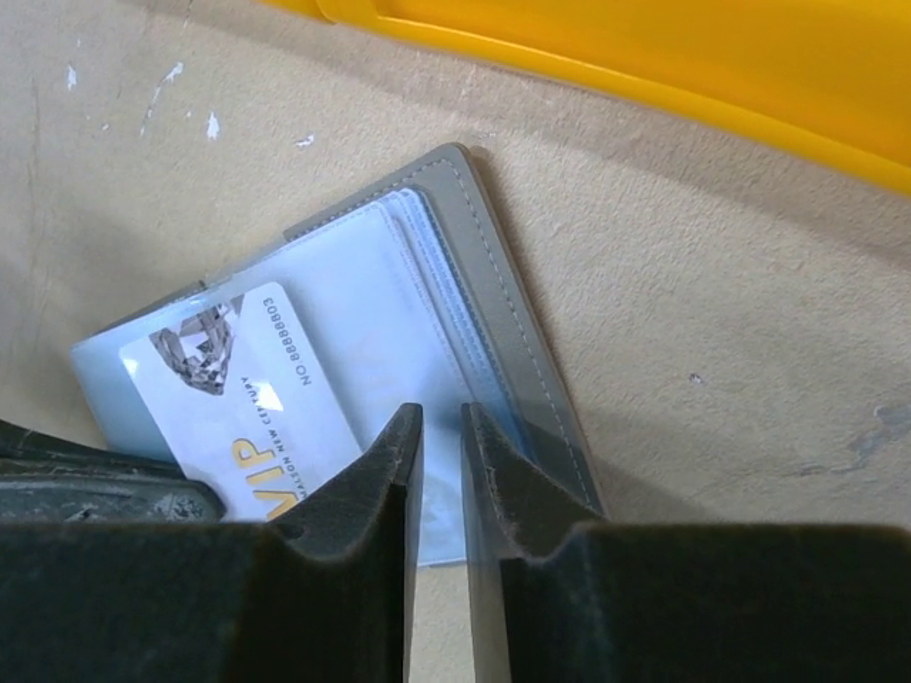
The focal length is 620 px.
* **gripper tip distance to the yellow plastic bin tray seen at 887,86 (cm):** 10.5
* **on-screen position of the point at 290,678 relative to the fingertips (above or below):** below
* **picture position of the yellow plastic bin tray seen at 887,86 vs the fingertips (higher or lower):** higher
